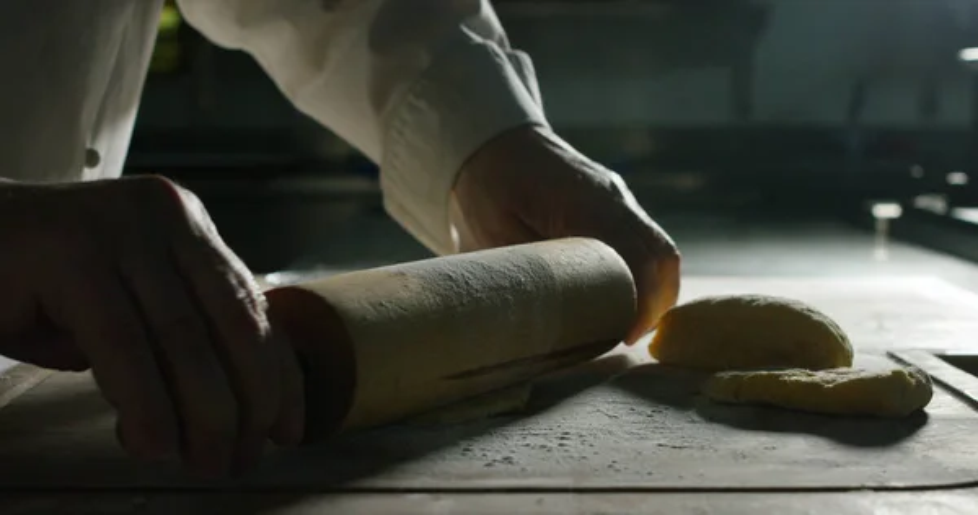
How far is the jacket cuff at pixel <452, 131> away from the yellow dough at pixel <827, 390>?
about 33.6 cm
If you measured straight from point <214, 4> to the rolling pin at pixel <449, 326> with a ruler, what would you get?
about 44.1 cm
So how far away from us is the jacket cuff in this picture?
about 103.0 cm
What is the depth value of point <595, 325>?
about 87.3 cm
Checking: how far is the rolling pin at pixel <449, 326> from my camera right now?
about 77.4 cm
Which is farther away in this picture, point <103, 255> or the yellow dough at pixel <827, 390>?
the yellow dough at pixel <827, 390>
